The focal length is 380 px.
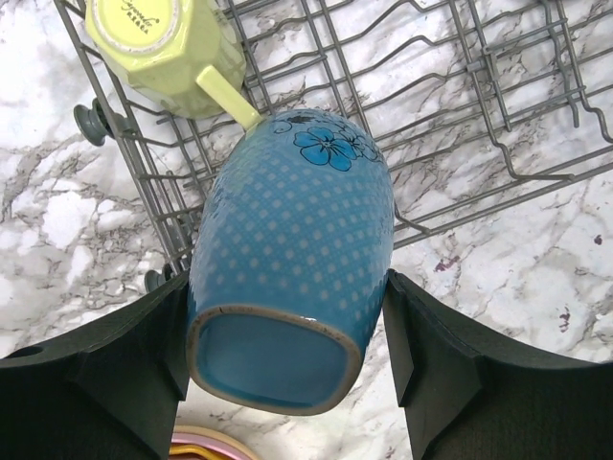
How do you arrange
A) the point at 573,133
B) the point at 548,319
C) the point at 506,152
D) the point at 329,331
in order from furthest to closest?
1. the point at 548,319
2. the point at 573,133
3. the point at 506,152
4. the point at 329,331

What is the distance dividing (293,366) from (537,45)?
35.8 cm

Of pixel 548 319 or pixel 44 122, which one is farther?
pixel 548 319

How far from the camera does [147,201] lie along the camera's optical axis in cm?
24.5

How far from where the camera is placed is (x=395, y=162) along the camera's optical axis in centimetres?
33.9

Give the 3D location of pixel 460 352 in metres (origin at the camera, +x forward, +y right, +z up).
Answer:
(0.075, 0.030, -0.023)

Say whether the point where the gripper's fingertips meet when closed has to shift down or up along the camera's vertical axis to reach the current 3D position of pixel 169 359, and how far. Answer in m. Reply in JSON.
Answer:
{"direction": "down", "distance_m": 0.018}

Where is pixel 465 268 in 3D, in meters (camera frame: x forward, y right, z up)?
(0.355, 0.147, -0.032)

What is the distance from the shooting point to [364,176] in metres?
0.14

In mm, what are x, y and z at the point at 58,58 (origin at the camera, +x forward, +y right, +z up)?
(322, -217, 152)

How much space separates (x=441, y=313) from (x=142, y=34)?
8.38 inches

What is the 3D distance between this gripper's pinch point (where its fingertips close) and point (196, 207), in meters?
0.21

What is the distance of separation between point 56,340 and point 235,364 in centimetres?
4.9

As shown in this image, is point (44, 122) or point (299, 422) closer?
point (44, 122)

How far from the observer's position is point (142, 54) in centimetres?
20.6

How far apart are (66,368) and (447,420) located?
76mm

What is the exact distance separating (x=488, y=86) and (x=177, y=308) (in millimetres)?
329

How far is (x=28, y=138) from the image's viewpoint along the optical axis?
33.1 centimetres

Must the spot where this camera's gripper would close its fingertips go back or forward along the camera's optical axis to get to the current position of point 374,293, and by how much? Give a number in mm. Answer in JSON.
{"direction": "back", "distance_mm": 30}

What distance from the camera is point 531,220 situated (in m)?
0.35

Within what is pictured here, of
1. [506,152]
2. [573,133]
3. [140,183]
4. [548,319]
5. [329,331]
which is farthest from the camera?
[548,319]

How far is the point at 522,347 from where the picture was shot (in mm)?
78

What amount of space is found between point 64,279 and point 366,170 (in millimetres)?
335

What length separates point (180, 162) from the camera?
1.098 ft

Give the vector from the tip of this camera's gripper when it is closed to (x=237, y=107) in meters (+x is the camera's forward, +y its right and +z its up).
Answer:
(0.107, -0.043, 0.106)

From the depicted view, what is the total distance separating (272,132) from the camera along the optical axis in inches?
5.72

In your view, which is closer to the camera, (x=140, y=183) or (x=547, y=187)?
(x=140, y=183)
